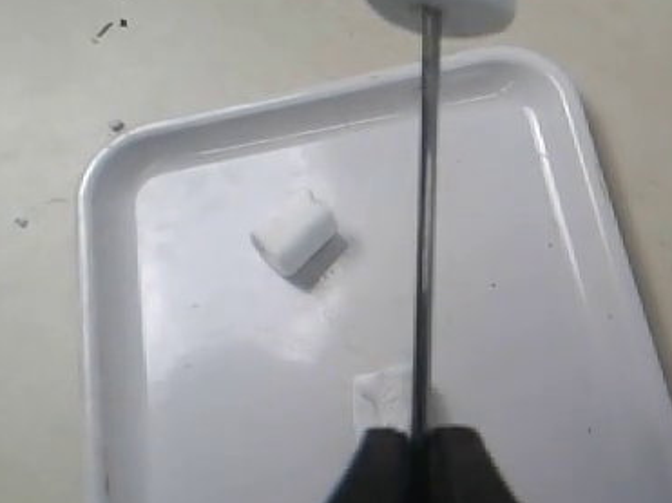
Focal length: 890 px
camera range to the point at (479, 28):
112 mm
the point at (535, 138) observed depth:
312 mm
tray in frame:
Y
